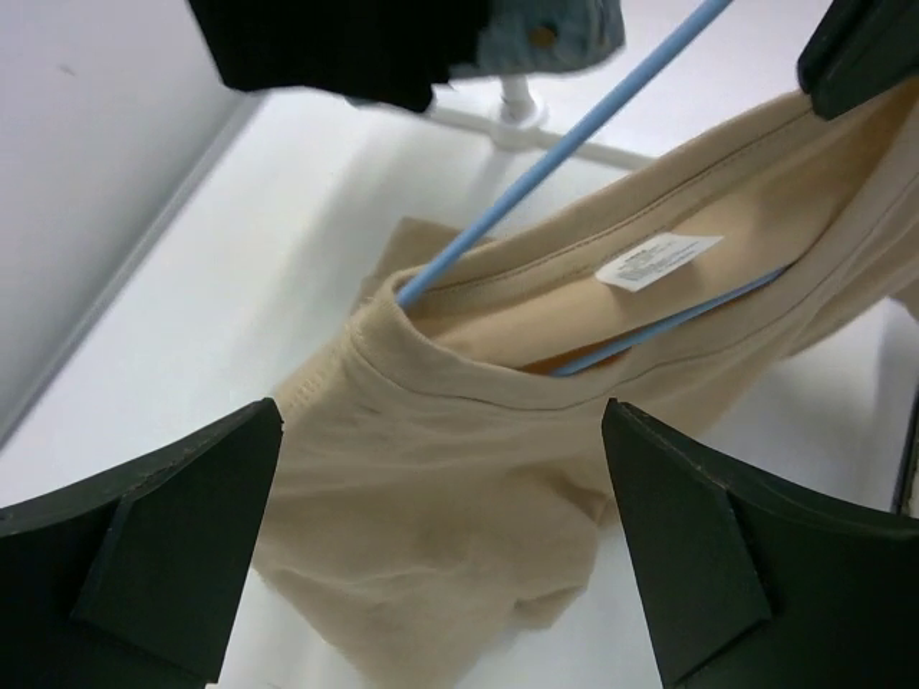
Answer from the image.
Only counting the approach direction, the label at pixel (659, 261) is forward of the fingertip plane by five centimetres.
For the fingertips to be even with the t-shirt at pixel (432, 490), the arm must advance two centimetres.
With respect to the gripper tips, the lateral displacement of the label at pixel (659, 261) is seven centimetres to the right.
